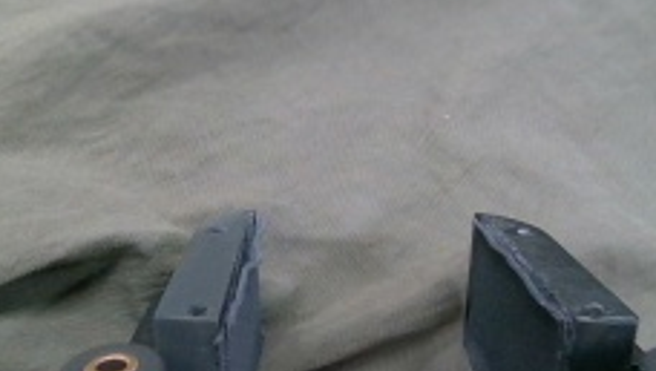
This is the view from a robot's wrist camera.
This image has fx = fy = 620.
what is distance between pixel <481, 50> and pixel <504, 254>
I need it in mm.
Around 86 mm.
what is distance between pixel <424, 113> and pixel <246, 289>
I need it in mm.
Around 76 mm.
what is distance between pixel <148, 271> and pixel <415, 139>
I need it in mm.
Around 66 mm.
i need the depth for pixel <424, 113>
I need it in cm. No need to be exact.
Close to 14 cm.
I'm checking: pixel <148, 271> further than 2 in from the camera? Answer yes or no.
Yes
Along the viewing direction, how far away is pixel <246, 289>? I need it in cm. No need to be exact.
About 8 cm from the camera.
